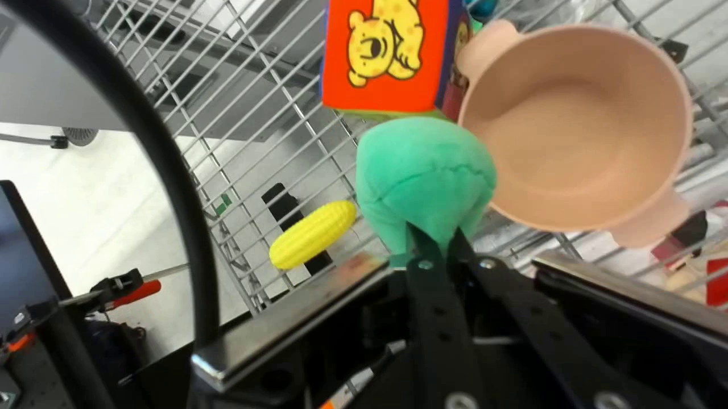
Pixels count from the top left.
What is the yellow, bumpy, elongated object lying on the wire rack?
A toy corn cob
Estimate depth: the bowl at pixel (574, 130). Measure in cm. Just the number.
24.5
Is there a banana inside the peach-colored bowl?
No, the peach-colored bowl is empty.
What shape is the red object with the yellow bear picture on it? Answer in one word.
Cube
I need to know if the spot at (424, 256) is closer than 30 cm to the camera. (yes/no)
Yes.
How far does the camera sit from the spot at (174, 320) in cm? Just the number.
148.5
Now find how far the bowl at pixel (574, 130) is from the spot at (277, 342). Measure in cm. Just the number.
22.0
